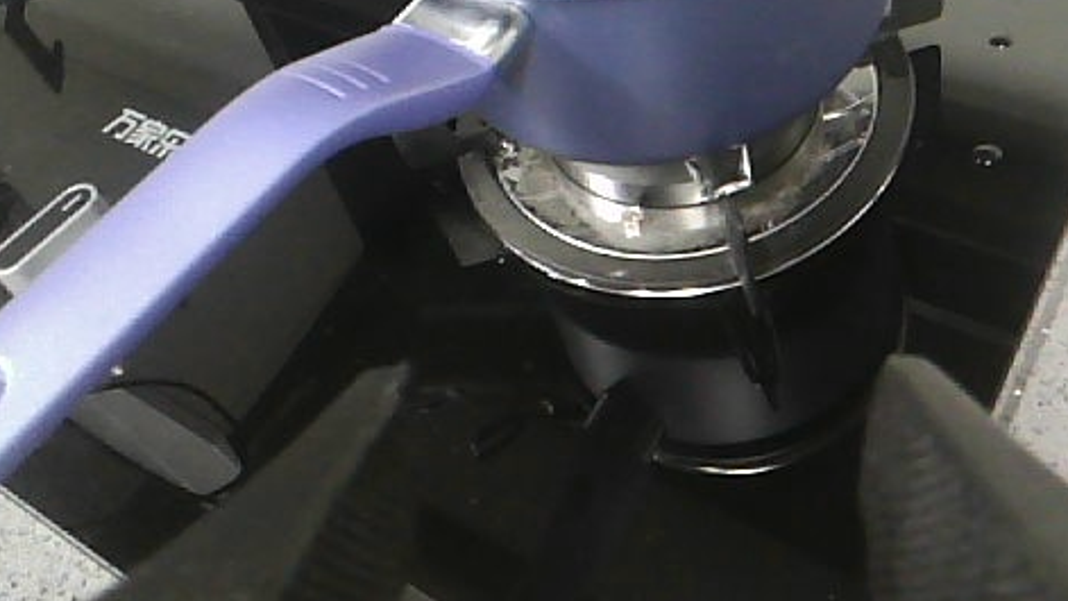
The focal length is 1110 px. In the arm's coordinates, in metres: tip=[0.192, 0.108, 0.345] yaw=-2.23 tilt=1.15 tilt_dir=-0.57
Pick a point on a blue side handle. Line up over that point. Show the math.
Blue side handle: at (7, 386)
Spot straight below the gripper: below the image
Offset right in the image: about -0.137 m
Offset up in the image: about 0.061 m
Image right, in the arm's axes = (cos(yaw), sin(yaw)) = (cos(-2.23), sin(-2.23)) = (-0.612, -0.790)
Image up, in the arm's axes = (-sin(yaw), cos(yaw)) = (0.790, -0.612)
Move = offset right * image right + offset up * image up = -0.137 * (-0.612, -0.790) + 0.061 * (0.790, -0.612) = (0.132, 0.071) m
Target = tip + move = (0.192, 0.108) + (0.132, 0.071) = (0.324, 0.179) m
Distance to move = sqrt(0.132^2 + 0.071^2) = 0.150 m
Already lined up (within 0.02 m)? 0.150 >= 0.02, so no
